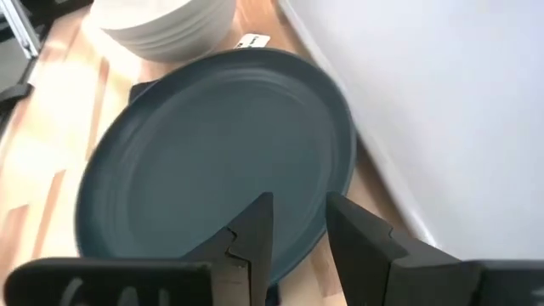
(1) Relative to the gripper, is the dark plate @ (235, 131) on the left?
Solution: Yes.
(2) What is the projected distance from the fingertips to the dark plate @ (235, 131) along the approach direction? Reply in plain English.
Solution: The axial distance from the jaws to the dark plate @ (235, 131) is 11.2 centimeters.
